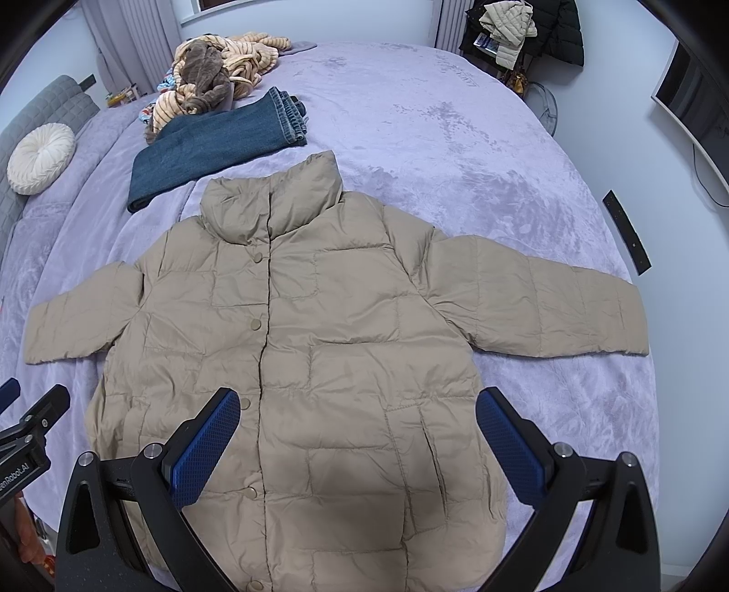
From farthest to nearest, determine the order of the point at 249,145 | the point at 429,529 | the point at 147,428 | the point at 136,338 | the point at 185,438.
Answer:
the point at 249,145, the point at 136,338, the point at 147,428, the point at 429,529, the point at 185,438

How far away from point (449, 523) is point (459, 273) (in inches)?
11.95

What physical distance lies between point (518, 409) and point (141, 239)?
680 mm

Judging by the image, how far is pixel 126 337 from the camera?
1.010 ft

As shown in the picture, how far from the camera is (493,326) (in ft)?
1.051

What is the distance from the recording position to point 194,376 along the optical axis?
298 millimetres

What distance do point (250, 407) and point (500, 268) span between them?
14.43 inches

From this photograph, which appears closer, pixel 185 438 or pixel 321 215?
pixel 185 438

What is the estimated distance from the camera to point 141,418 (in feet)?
0.890

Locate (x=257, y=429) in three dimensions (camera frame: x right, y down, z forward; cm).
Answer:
(-10.5, 12.6, 26.7)

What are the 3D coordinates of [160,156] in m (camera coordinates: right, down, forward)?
(-0.468, -0.370, 0.473)

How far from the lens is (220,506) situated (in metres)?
0.233

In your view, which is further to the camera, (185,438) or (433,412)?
(433,412)

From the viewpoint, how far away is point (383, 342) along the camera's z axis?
12.40 inches

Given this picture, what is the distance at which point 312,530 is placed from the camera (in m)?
0.227

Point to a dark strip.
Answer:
(627, 232)

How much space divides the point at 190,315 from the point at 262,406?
162 millimetres

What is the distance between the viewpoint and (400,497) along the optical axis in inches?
9.46
